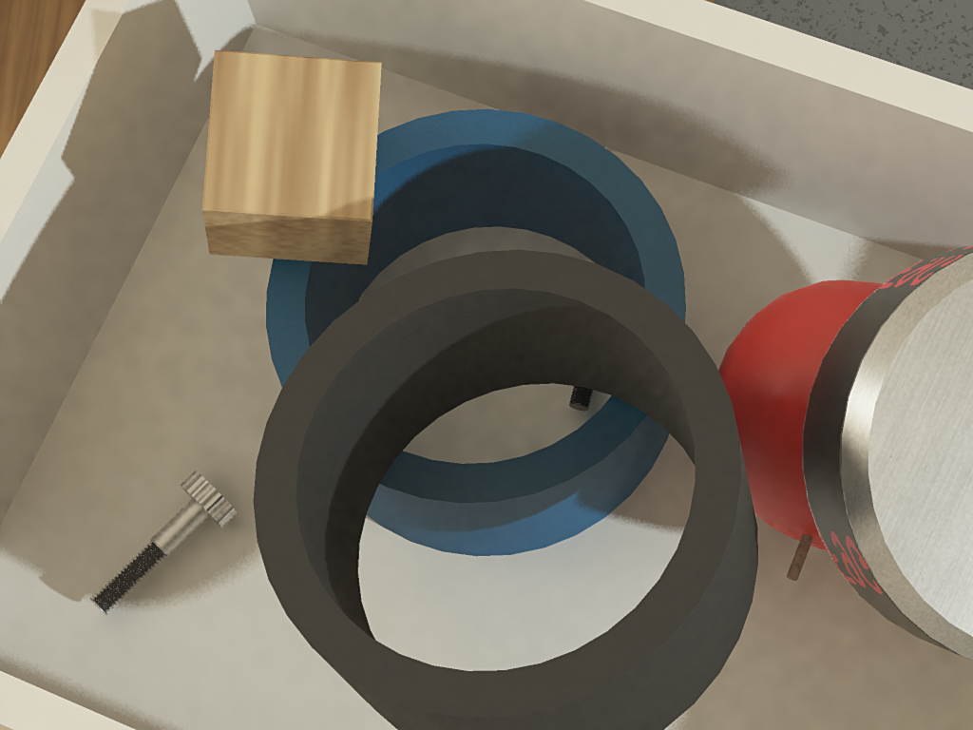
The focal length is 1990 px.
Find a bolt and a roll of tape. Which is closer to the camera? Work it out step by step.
Bolt: at (169, 537), depth ≈ 46.8 cm
Roll of tape: at (451, 361), depth ≈ 41.3 cm
Compare the depths: 41.3 < 46.8
Answer: roll of tape
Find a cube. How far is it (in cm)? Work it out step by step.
Pixel: (291, 157)
Edges: (207, 151), (375, 163)
Apparent size = √((375 − 207)² + (163 − 151)²) = 168 px
True size ≈ 3.5 cm
Distance = focal length × true size ÷ apparent size = 1990 × 3.5 ÷ 168 = 41.5 cm
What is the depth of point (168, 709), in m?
0.47
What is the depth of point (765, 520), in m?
0.44
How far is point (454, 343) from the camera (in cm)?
40.6
